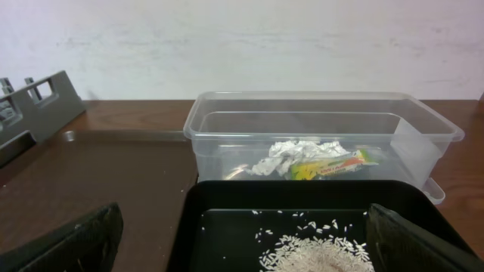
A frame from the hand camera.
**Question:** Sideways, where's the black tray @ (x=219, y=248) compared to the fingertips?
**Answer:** 0.9 inches to the left

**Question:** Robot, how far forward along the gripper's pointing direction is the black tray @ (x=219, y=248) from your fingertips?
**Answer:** 4.6 inches

